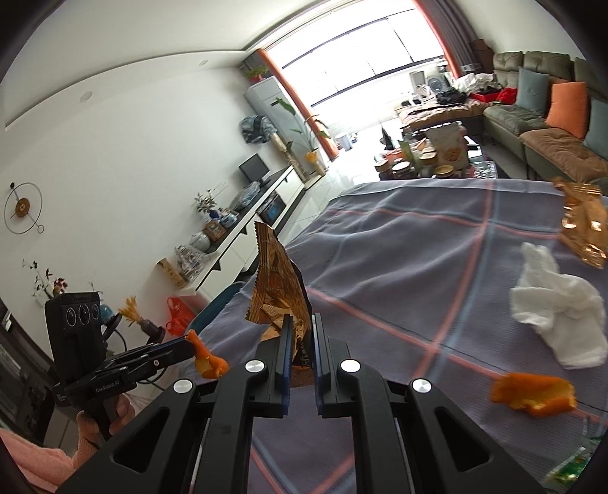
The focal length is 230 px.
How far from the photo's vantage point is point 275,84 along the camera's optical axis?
102.04 inches

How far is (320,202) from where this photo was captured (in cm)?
244.3

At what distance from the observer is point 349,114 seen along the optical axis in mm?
3803

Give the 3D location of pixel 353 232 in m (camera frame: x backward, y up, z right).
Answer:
(-0.297, 0.038, 0.069)

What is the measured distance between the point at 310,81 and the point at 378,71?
1.377 m

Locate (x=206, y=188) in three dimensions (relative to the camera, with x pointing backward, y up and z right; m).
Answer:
(-2.126, 0.728, -0.942)

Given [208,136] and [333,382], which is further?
[208,136]

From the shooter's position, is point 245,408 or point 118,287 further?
point 118,287

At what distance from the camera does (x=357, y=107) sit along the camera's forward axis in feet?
12.045

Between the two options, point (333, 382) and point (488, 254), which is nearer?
point (333, 382)

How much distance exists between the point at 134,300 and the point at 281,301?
1.698m

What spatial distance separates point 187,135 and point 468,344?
8.818ft

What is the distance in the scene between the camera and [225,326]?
0.959 feet

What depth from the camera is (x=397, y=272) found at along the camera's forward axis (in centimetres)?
21.1

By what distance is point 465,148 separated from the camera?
73.8cm

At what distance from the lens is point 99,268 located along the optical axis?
1253mm

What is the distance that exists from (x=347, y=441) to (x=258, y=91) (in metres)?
3.579
